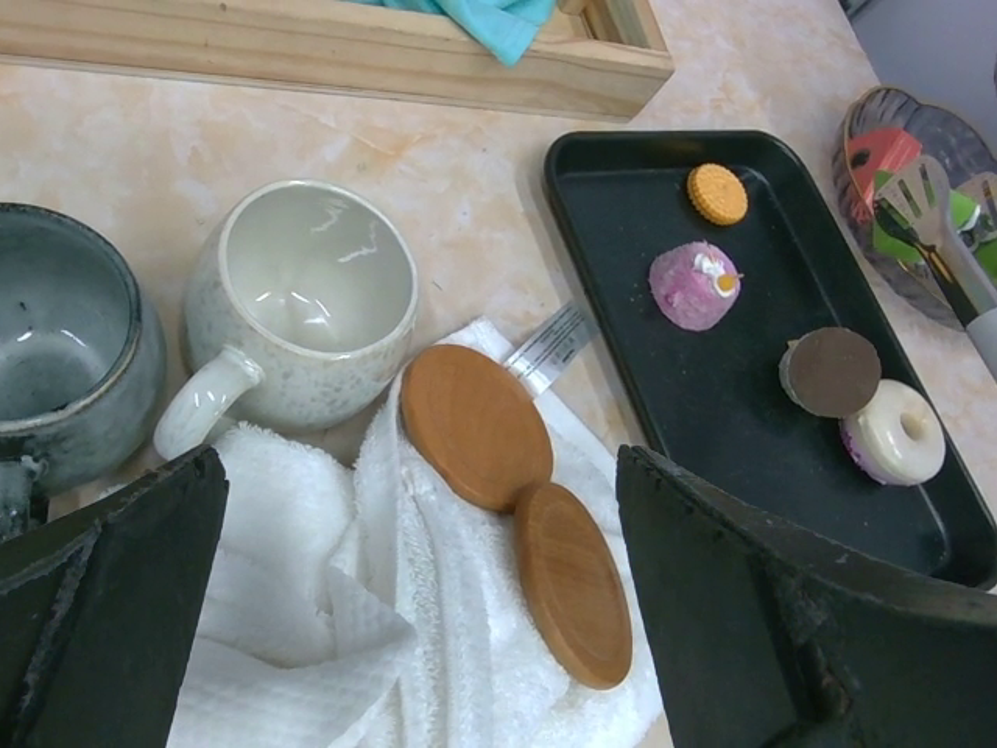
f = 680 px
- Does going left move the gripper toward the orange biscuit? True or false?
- false
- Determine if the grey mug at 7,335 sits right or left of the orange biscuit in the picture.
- left
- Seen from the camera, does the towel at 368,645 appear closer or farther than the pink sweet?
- closer
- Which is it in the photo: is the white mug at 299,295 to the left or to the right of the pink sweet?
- left
